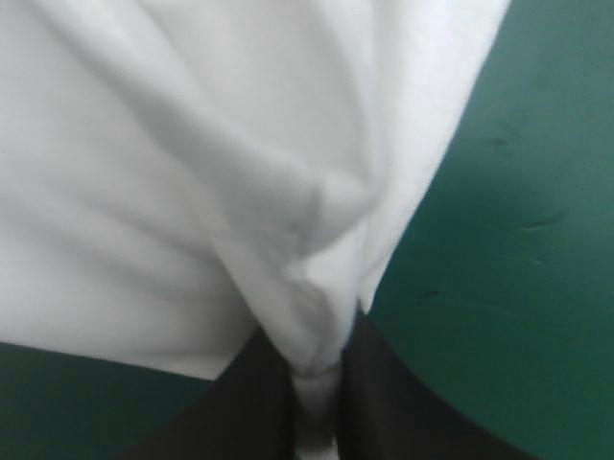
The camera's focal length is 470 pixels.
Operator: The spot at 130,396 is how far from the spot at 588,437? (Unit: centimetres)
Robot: Roughly 12.5 cm.
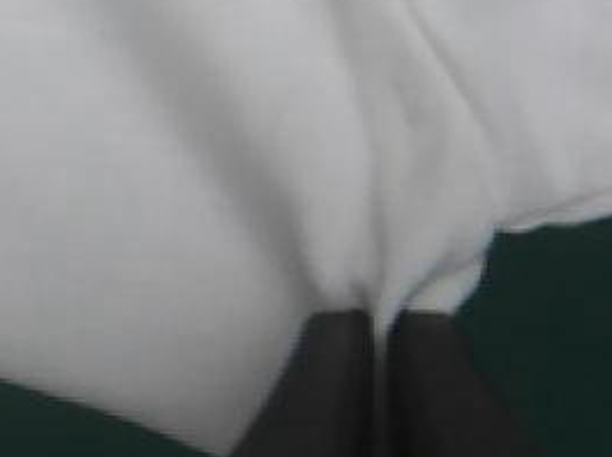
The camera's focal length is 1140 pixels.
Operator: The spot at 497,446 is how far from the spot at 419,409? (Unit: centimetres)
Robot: Roughly 0.9 cm.
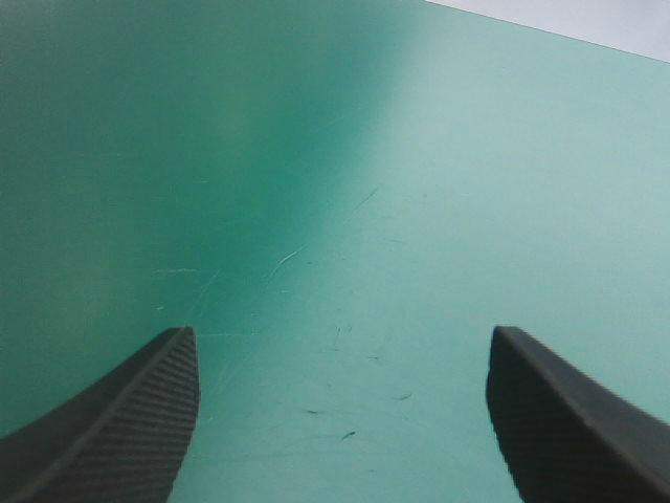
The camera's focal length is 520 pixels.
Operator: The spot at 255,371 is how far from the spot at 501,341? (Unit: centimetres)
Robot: Roughly 15.9 cm.
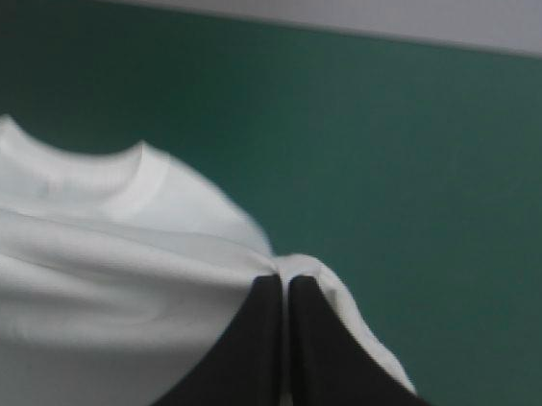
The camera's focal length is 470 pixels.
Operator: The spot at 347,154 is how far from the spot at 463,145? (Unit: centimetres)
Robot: Roughly 10.7 cm.
